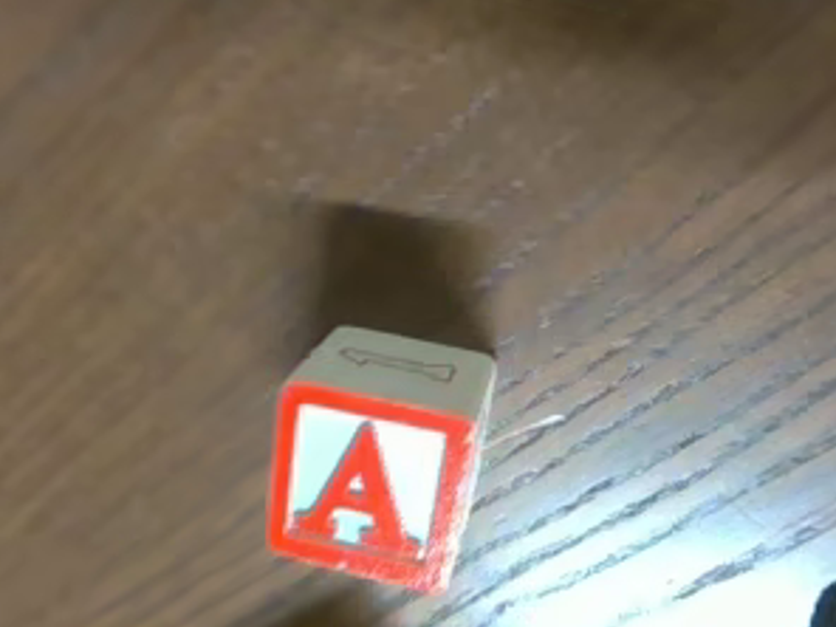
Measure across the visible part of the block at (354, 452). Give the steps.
Actual size ~ 3.0 cm
Opposite edges: (277, 436), (476, 477)
Size in the image = sqrt((476 - 277)**2 + (477 - 436)**2) = 203 px
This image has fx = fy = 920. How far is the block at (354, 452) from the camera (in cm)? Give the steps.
Distance = focal length * actual size / size in the image = 920 * 3.0 / 203 = 13.6 cm
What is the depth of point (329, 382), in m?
0.14
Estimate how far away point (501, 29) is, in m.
0.14
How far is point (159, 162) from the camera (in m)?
0.17
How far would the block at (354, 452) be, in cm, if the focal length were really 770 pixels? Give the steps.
Distance = focal length * actual size / size in the image = 770 * 3.0 / 203 = 11.4 cm
